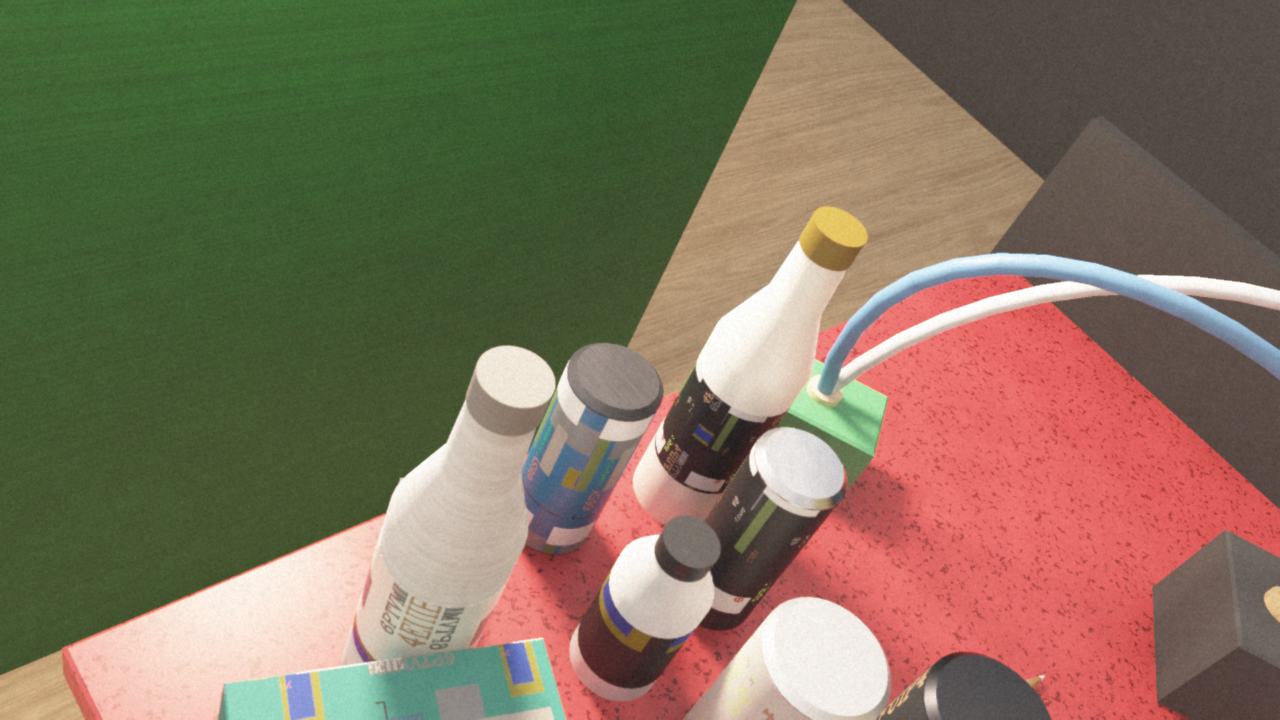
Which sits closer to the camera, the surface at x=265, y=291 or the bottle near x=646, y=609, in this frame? The bottle near x=646, y=609
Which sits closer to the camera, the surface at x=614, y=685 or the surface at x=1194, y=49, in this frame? The surface at x=614, y=685
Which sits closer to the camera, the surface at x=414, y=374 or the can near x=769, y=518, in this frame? The can near x=769, y=518
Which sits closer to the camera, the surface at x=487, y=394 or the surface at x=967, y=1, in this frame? The surface at x=487, y=394
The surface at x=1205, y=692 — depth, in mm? About 695 mm
